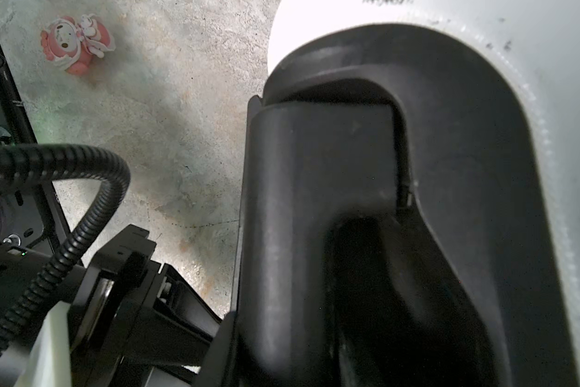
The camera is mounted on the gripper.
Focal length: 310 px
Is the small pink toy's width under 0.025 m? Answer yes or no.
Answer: No.
